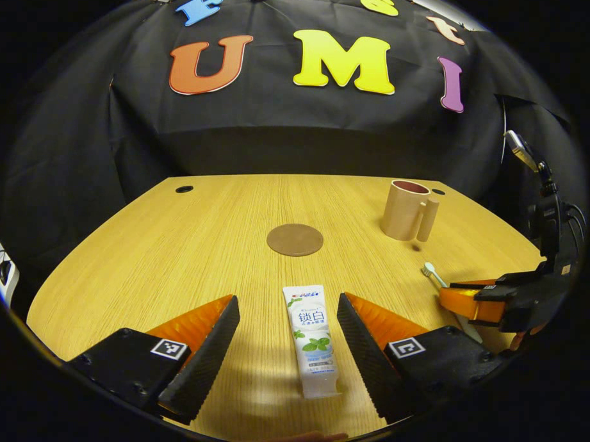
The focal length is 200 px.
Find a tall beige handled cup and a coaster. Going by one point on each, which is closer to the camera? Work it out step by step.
Tall beige handled cup: pixel (411, 209), depth ≈ 27.7 cm
Coaster: pixel (295, 239), depth ≈ 31.0 cm
Comparison: 27.7 < 31.0
Answer: tall beige handled cup
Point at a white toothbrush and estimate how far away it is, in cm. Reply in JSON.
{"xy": [428, 270], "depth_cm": 22.4}
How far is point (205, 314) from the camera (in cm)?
10.7
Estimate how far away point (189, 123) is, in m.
0.53
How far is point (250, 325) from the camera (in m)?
0.17
